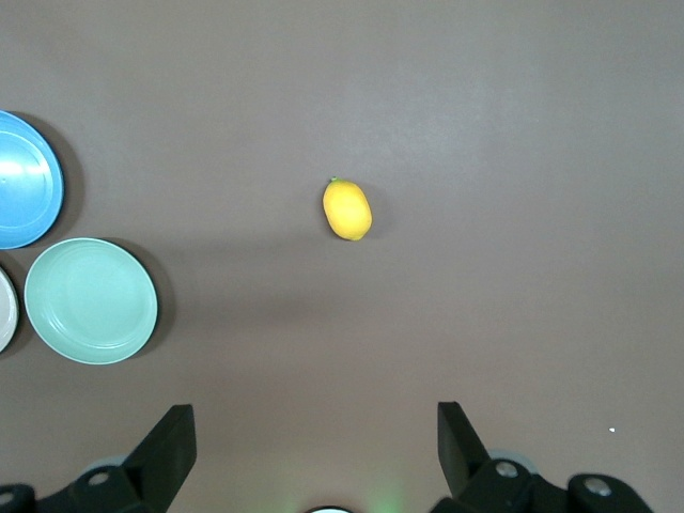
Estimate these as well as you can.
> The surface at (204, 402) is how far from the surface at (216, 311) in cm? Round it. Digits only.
16
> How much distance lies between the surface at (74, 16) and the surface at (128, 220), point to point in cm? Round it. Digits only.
28
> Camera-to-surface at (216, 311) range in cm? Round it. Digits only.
64
